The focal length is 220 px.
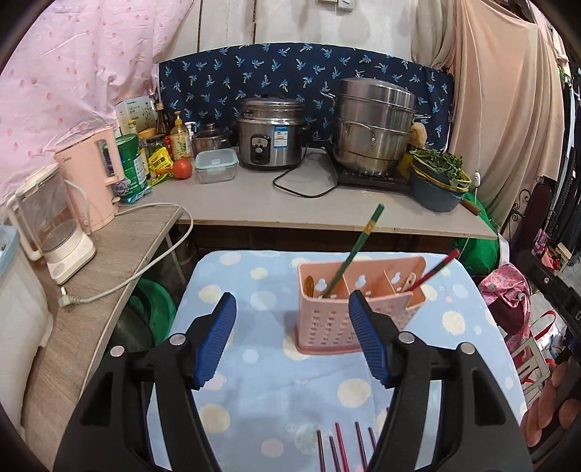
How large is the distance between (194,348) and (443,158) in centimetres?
75.6

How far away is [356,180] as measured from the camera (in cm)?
70.2

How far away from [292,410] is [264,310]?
0.613 ft

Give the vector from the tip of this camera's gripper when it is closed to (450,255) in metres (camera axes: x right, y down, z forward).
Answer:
(0.175, -0.013, 0.069)

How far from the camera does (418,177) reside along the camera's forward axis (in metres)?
0.640

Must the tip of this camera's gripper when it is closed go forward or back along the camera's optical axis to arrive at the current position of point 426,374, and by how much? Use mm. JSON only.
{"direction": "back", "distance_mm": 79}

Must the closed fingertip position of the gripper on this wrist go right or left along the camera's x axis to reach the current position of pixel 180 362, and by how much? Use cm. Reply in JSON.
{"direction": "left", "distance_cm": 3.8}

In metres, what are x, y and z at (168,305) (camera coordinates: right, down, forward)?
(-0.355, 0.203, 0.553)

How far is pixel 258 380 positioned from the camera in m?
0.277

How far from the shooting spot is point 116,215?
0.479 metres

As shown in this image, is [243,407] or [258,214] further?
[258,214]

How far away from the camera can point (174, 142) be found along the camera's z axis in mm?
772

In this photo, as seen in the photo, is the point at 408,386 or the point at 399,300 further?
the point at 399,300

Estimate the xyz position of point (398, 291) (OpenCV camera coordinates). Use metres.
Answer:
(0.173, 0.091, 0.323)

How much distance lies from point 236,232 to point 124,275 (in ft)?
1.230

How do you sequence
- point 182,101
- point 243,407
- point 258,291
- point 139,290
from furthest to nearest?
point 182,101 → point 139,290 → point 258,291 → point 243,407

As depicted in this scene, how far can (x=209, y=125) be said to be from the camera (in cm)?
85.3

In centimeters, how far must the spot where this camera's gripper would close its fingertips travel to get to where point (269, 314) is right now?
27.0

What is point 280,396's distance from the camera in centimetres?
25.8

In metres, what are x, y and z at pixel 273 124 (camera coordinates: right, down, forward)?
(-0.059, -0.368, 0.674)

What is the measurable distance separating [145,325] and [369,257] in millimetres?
642

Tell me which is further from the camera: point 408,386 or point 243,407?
point 243,407

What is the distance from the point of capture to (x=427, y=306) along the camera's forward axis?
1.249 feet

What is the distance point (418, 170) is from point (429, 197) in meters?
0.099

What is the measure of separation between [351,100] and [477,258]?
0.820 meters

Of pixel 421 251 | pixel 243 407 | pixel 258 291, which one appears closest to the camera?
pixel 243 407

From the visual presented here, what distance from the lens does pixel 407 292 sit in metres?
0.237
